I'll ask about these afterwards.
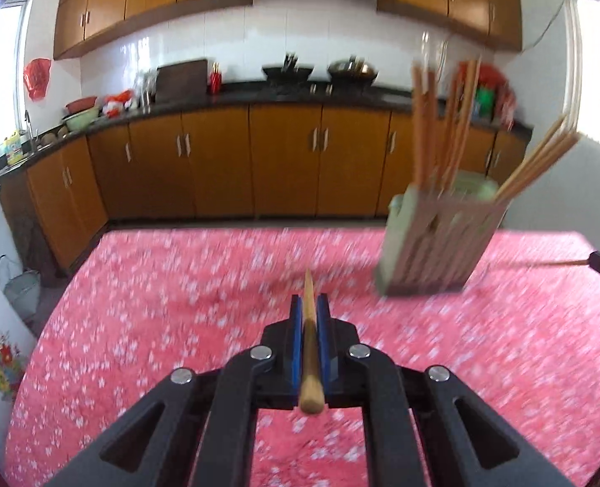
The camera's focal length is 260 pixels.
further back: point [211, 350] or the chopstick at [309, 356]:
point [211, 350]
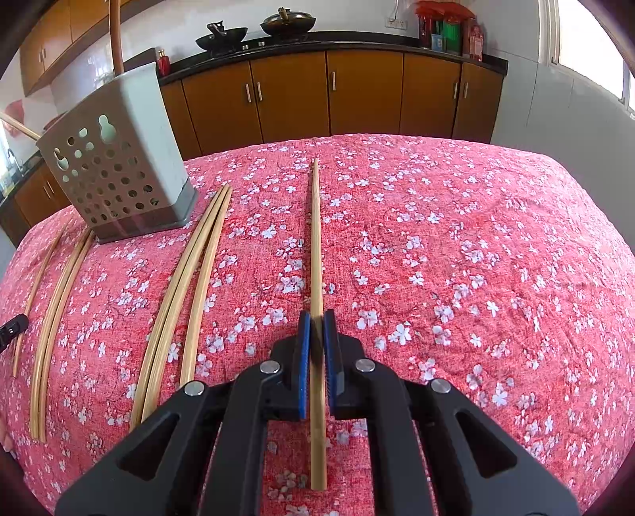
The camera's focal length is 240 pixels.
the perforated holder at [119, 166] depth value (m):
0.133
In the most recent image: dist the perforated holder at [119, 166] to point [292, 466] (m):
0.222
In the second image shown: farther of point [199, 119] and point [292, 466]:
point [199, 119]
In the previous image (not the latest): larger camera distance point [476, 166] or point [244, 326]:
point [476, 166]
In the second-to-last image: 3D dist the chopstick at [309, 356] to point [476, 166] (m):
1.745
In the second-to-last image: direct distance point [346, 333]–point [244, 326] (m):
0.184
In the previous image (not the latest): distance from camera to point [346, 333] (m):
0.095
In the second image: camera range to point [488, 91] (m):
0.958
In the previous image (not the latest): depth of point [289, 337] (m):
0.090
